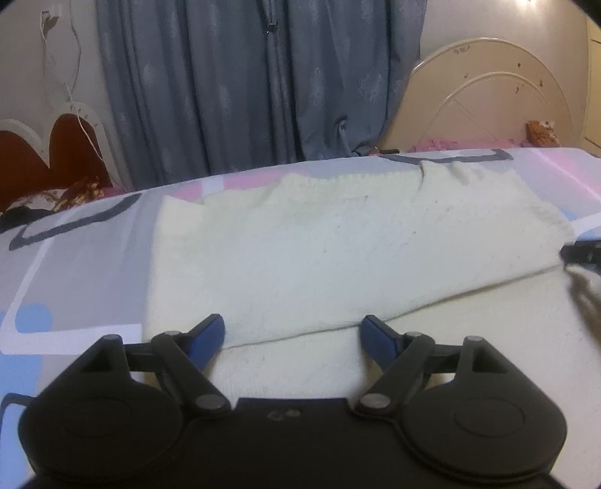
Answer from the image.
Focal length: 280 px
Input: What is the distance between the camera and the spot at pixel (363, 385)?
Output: 11.9 centimetres
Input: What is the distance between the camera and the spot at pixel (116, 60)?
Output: 69.8 centimetres
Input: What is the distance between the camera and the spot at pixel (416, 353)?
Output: 8.6 centimetres
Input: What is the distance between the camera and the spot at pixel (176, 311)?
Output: 16.1 centimetres
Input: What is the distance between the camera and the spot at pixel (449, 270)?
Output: 16.7 centimetres
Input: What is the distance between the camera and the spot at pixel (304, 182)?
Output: 27.2 centimetres
